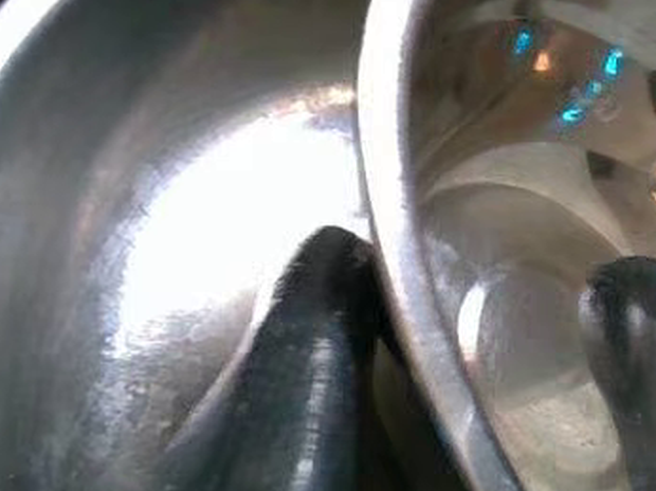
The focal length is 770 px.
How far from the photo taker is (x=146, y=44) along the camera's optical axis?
11.2 centimetres

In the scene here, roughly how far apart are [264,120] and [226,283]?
32 mm

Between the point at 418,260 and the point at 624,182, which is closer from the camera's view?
the point at 418,260

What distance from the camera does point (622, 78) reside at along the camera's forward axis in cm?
15.1

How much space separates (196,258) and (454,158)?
56 millimetres

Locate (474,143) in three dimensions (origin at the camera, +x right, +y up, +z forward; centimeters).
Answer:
(2.9, 2.0, 14.8)

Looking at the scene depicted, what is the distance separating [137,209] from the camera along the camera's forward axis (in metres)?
0.115

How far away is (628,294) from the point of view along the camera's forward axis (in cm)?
8.5

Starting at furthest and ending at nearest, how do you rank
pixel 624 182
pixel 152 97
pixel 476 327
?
pixel 624 182
pixel 476 327
pixel 152 97

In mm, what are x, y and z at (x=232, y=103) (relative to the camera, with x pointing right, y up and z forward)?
(-16, 24, 130)

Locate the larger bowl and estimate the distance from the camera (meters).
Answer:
(52,283), 0.100 meters

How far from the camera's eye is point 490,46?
0.137 metres

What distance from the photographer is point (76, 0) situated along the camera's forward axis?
0.095 m

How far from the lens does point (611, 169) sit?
0.161m

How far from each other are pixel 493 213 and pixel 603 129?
3.2 cm

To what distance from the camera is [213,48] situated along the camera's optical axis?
4.89 inches

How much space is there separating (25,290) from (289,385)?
45 mm

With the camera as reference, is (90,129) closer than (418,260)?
No
